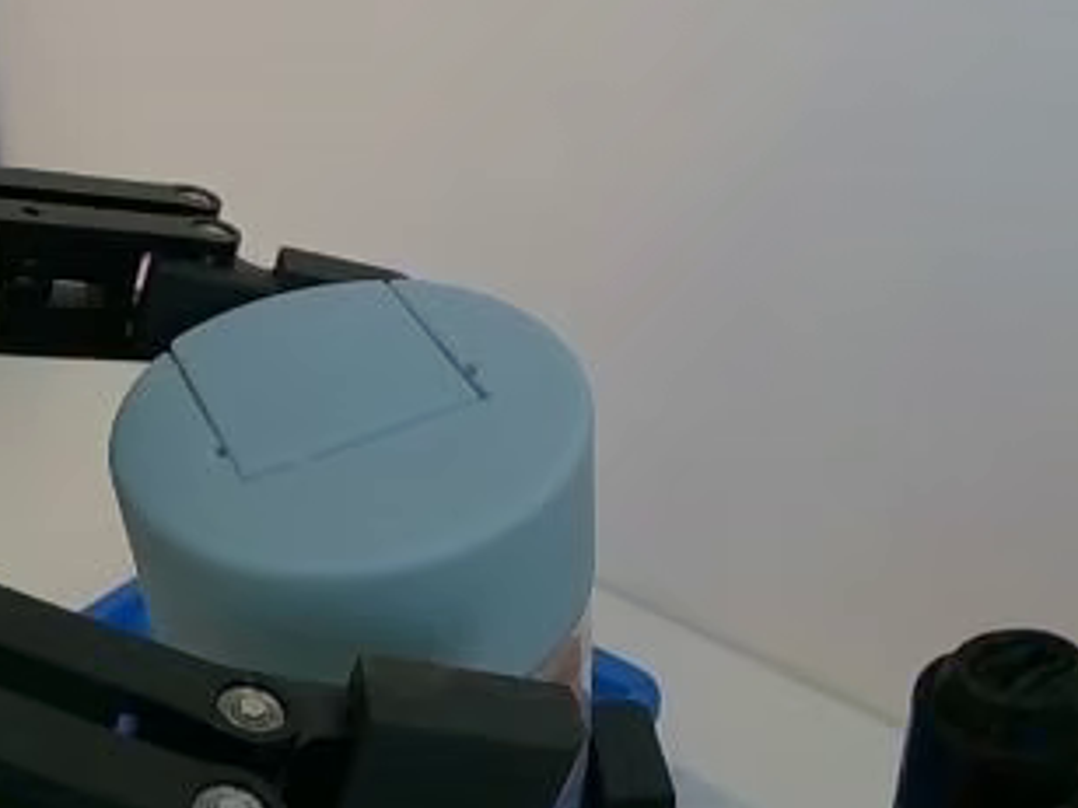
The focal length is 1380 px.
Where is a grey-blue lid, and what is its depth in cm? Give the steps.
Location: (355, 459)
Endpoints: (117, 489), (589, 475)
Size in pixels = √((589 − 117)² + (489 − 475)²) = 472 px
Actual size ≈ 4.5 cm
Depth = focal length × actual size / size in pixels = 1380 × 4.5 / 472 = 13.2 cm
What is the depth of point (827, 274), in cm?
47.1
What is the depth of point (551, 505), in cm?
12.8
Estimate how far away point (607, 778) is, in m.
0.15
